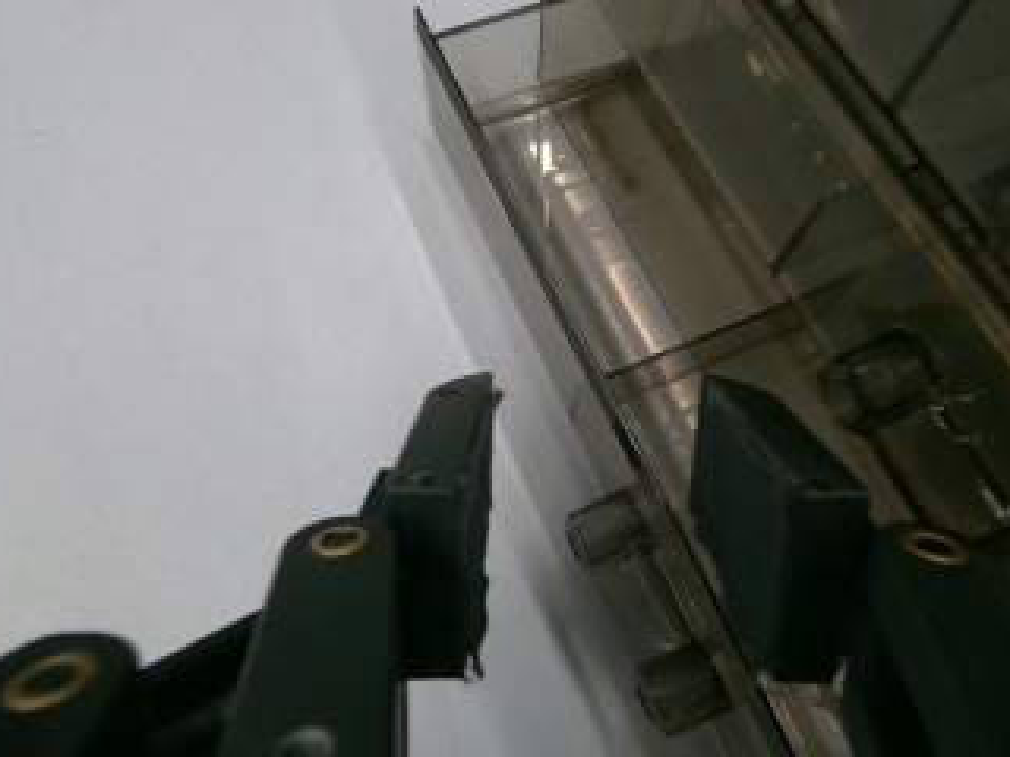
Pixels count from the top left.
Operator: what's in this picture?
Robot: a black two-finger gripper is over a see-through smoky plastic organizer with knobs and compartments, sitting on a plain white surface.
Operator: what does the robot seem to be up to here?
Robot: probably opening or closing a drawer
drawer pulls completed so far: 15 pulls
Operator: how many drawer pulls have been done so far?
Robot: 15 drawer pulls have been done so far.
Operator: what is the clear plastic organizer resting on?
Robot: a plain white surface
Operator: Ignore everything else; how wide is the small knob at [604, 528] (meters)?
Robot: 0.011 meters
